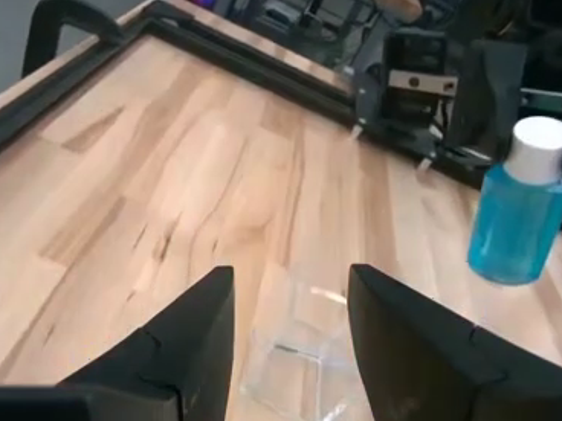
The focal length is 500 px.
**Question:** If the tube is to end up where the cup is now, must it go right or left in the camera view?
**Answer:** Left

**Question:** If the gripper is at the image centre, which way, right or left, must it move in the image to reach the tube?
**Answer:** Right

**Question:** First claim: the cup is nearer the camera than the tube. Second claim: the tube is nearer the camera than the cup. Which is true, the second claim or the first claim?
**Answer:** The second claim

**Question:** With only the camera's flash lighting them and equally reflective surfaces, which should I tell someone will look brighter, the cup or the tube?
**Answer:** The tube

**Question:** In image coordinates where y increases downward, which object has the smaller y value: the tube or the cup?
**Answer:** The tube

